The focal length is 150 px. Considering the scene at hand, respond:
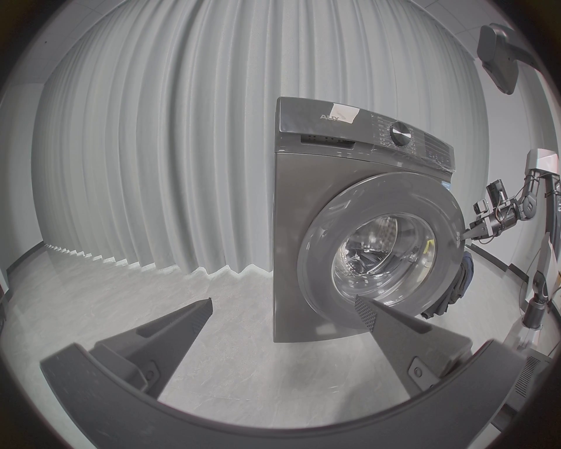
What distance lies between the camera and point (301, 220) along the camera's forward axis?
14.12 inches

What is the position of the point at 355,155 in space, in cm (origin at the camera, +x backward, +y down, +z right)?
(-30.2, -15.4, 16.8)

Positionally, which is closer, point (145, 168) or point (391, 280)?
point (391, 280)

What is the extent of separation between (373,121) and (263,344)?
86.3cm

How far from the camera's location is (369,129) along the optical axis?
278 millimetres

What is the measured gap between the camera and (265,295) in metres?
0.84

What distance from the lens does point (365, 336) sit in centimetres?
56.8

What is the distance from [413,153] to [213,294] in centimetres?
109.5

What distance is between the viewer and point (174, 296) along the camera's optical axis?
2.477ft

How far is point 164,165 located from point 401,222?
113.8 centimetres

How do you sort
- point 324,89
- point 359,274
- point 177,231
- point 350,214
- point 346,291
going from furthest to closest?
1. point 177,231
2. point 324,89
3. point 359,274
4. point 346,291
5. point 350,214

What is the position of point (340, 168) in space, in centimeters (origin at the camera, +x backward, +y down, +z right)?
(-31.4, -12.4, 13.5)

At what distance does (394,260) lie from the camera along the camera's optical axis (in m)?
0.46

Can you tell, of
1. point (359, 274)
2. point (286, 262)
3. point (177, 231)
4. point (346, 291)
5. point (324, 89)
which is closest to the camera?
point (286, 262)

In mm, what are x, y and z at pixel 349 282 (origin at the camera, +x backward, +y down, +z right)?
(-477, 198, 237)

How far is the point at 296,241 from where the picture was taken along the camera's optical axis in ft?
1.23

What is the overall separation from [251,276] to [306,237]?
0.78 metres

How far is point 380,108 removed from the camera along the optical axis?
72.7 cm

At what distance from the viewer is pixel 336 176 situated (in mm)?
322

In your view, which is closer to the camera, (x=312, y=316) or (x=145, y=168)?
(x=312, y=316)

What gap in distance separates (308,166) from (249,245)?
2.569 ft

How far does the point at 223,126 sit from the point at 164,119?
0.34 m

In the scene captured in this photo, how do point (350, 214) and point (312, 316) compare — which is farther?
point (312, 316)
